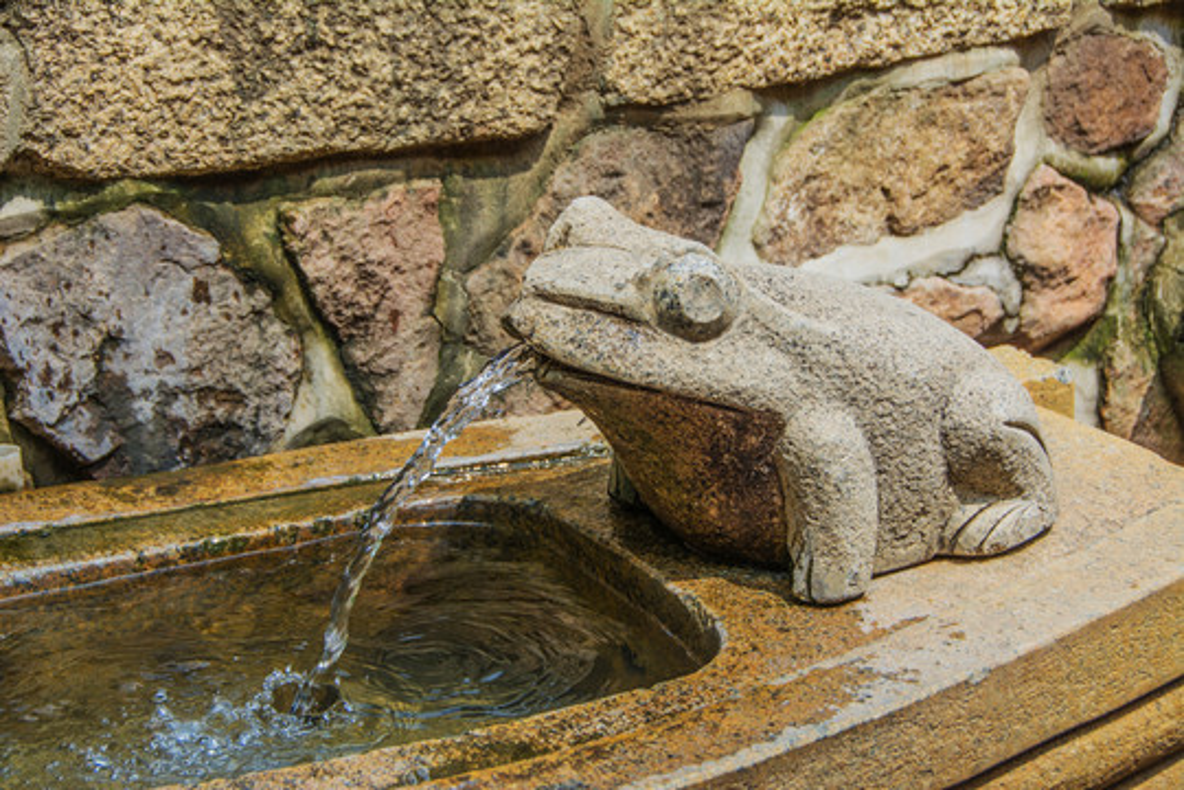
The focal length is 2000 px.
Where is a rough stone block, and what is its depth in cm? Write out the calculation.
Location: (891, 165)
Opposite edges: (753, 233), (1027, 91)
Size in the image = √((1027 - 753)² + (233 - 91)²) = 309 px
Physical size ≈ 26.3 cm
Distance from the camera = focal length × physical size / size in the image = 2000 × 26.3 / 309 = 170.2 cm
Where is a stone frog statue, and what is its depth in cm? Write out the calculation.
Location: (783, 409)
Opposite edges: (525, 290), (1046, 527)
Size in the image = √((1046 - 525)² + (527 - 290)²) = 572 px
Physical size ≈ 35.1 cm
Distance from the camera = focal length × physical size / size in the image = 2000 × 35.1 / 572 = 122.7 cm
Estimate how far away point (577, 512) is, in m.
1.386
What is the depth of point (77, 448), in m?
1.480
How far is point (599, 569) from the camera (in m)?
1.349
